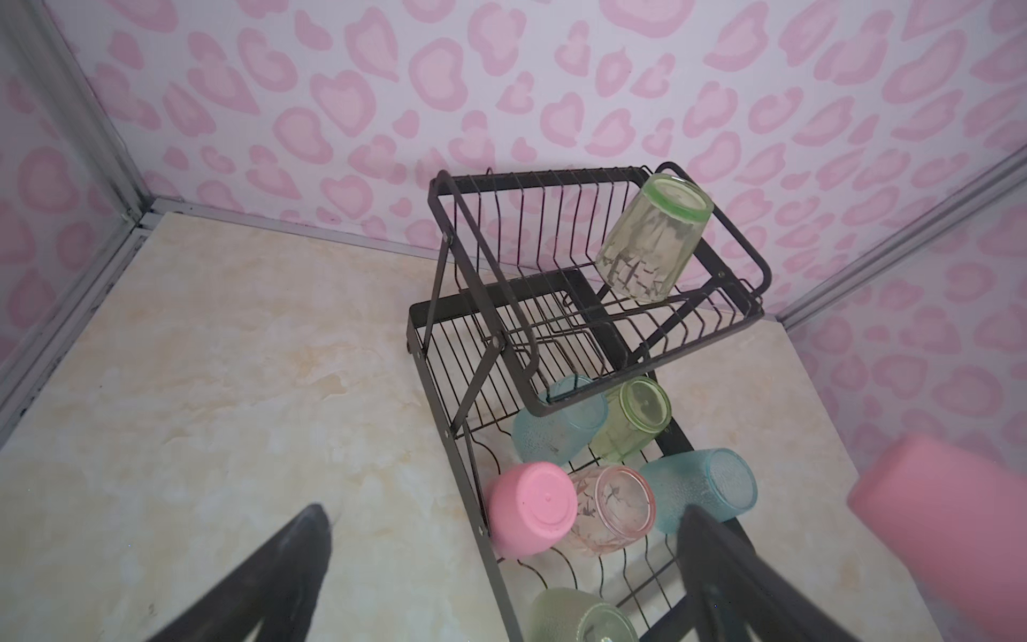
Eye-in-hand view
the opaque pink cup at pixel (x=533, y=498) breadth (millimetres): 83
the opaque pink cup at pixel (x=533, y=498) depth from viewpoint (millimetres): 308
